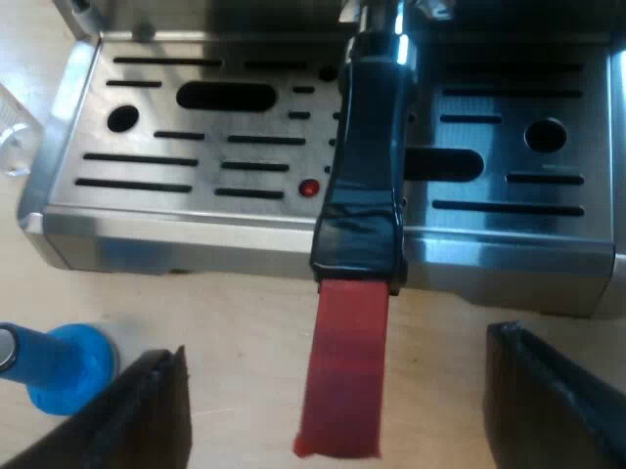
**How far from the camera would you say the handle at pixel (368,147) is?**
Its depth is about 180 millimetres.

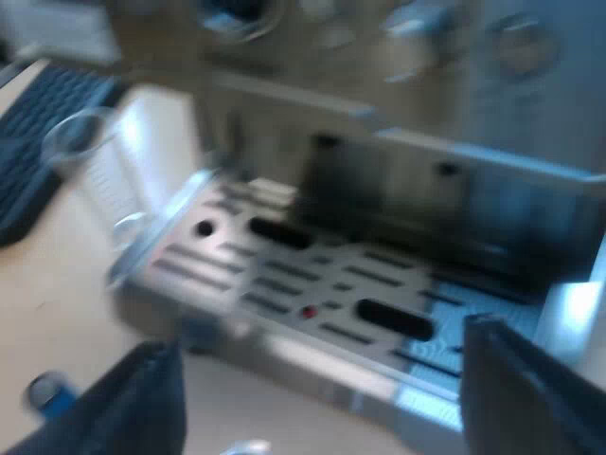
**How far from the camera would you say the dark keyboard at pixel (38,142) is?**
Its depth is about 614 millimetres.

